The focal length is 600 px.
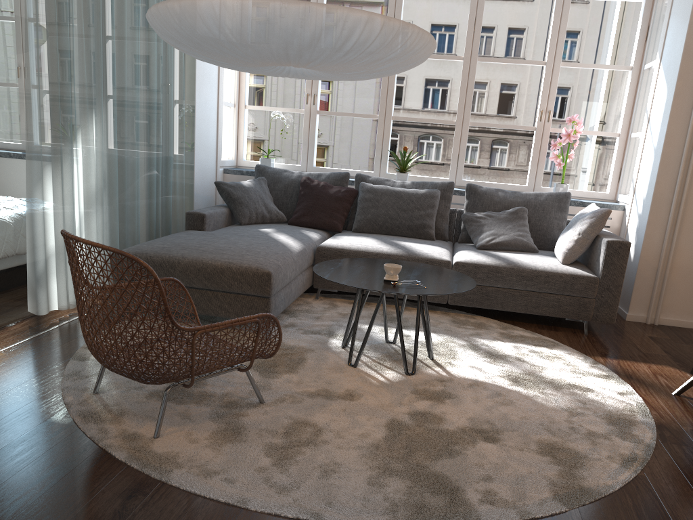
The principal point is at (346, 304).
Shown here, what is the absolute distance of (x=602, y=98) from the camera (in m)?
25.0

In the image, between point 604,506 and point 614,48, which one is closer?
point 604,506

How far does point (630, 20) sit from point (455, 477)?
183ft

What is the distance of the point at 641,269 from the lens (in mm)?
4395

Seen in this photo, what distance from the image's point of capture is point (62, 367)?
2.77m

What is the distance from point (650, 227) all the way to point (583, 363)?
153 centimetres

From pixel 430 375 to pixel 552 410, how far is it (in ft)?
2.00

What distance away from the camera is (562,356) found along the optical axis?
11.5 ft

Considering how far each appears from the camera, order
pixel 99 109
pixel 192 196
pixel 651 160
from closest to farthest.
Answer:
pixel 99 109 < pixel 651 160 < pixel 192 196

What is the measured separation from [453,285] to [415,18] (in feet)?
199

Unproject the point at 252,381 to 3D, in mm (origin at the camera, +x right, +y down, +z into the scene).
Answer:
(-393, 318, 2488)

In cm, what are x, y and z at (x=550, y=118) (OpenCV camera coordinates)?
(173, -159, 509)

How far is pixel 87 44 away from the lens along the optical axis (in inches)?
129

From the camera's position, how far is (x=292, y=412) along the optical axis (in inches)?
98.0

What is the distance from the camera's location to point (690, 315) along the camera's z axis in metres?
4.41

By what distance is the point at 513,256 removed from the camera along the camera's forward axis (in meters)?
4.23

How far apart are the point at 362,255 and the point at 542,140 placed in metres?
2.18

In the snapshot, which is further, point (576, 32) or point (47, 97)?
point (576, 32)

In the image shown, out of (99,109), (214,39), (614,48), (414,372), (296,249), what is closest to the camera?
(214,39)

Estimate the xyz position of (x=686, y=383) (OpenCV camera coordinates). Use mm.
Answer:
(1740, 402, 3062)

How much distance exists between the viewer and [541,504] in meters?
1.97

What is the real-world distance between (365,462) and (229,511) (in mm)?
541

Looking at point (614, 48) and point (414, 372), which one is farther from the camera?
point (614, 48)
